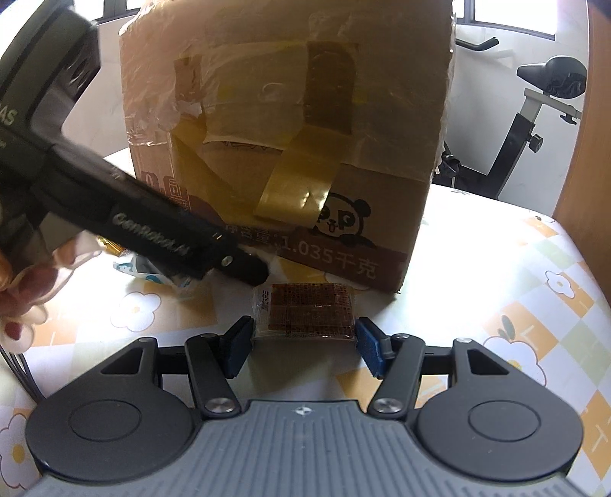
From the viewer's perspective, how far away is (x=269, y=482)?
0.036 m

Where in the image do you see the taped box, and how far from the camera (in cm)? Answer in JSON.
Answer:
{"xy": [290, 126], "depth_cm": 15.6}

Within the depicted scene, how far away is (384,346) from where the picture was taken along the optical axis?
9.7cm

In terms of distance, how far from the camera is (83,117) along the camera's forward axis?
2.648ft

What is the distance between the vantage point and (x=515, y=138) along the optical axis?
599 millimetres

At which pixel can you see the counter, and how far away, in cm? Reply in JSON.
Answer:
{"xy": [496, 275], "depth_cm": 21.4}

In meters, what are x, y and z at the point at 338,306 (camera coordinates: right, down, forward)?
(0.020, 0.027, 0.146)

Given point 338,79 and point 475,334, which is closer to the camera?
point 338,79

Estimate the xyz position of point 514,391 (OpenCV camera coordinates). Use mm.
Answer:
(54, 35, 51)

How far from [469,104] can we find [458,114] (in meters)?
0.075

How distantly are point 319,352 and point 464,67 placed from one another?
127.1cm

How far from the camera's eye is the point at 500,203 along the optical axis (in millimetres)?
346

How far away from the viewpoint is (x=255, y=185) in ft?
0.619

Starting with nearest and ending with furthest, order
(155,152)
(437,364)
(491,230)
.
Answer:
(437,364) < (155,152) < (491,230)

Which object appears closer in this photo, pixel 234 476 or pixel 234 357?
pixel 234 476

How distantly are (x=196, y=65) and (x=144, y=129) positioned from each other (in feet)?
0.329

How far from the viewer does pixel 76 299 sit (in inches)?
7.10

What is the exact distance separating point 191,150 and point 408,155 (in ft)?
0.457

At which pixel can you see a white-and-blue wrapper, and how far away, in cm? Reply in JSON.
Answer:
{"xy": [152, 273], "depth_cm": 19.1}

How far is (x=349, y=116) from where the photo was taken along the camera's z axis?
13.8 cm

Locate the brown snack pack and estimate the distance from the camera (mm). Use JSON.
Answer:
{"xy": [305, 314], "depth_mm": 143}
